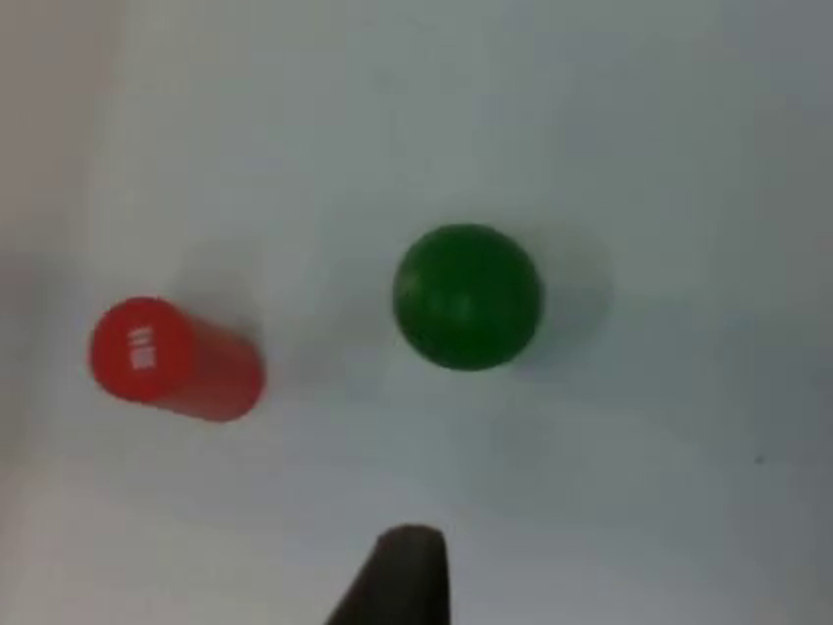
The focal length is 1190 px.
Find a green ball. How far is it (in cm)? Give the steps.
Pixel: (466, 297)
Endpoints: (393, 297), (545, 297)
Size in pixels = 545 − 393 = 152 px
True size ≈ 4.4 cm
Depth = focal length × true size ÷ size in pixels = 1190 × 4.4 ÷ 152 = 34.4 cm
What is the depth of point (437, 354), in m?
0.342
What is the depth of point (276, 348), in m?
0.379
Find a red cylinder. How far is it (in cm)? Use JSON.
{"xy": [173, 360], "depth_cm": 32.0}
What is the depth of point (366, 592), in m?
0.098
